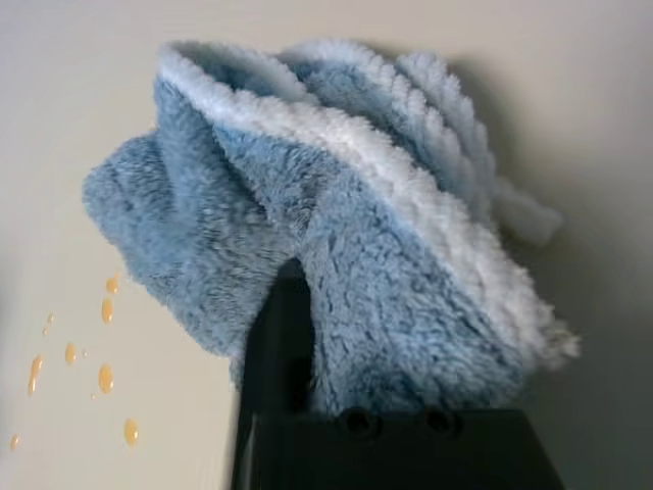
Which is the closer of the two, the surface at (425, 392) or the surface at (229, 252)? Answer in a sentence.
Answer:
Looking at the surface at (425, 392) and the surface at (229, 252), what sits nearer the lens is the surface at (425, 392).
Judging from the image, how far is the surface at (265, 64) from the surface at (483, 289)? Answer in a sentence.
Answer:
Between the surface at (265, 64) and the surface at (483, 289), the distance is 9.6 centimetres.
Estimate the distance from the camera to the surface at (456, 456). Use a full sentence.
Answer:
The distance from the camera to the surface at (456, 456) comes out to 6.7 centimetres.
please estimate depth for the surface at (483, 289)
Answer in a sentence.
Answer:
The surface at (483, 289) lies at roughly 9.2 centimetres from the camera.
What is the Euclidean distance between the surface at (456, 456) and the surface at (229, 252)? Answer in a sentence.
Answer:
Going straight from the surface at (456, 456) to the surface at (229, 252) covers 8.7 centimetres.
